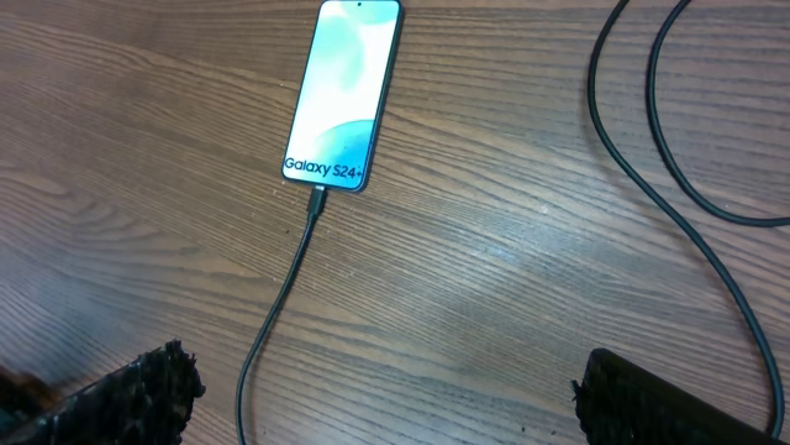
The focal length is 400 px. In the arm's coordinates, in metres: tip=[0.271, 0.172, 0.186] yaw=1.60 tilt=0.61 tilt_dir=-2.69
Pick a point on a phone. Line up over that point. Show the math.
Phone: at (327, 160)
Where the gripper would land: (468, 302)
Error right in the picture ≈ -0.108 m
Error up in the picture ≈ 0.108 m
Picture right, in the arm's axes = (cos(yaw), sin(yaw)) = (cos(1.60), sin(1.60)) = (-0.029, 1.000)
Picture up, in the arm's axes = (-sin(yaw), cos(yaw)) = (-1.000, -0.029)
Move = error right × picture right + error up × picture up = -0.108 × (-0.029, 1.000) + 0.108 × (-1.000, -0.029) = (-0.105, -0.111) m
New position = tip + move = (0.271, 0.172) + (-0.105, -0.111) = (0.166, 0.061) m
Length of the move = √((-0.105)² + (-0.111)²) = 0.153 m
Lined up before moving (within 0.02 m)? 0.153 ≥ 0.02, so no
